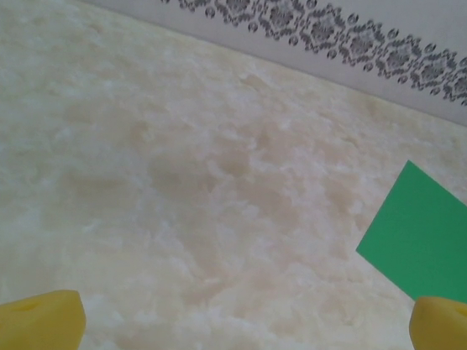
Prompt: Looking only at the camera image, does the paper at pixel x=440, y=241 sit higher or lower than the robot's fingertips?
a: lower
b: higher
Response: b: higher

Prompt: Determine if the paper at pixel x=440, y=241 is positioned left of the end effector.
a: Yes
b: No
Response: b: No

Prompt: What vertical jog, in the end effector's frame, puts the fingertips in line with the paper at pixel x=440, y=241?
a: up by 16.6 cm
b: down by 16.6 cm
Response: b: down by 16.6 cm

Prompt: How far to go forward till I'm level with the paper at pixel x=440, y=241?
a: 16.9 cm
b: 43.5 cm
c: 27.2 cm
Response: c: 27.2 cm

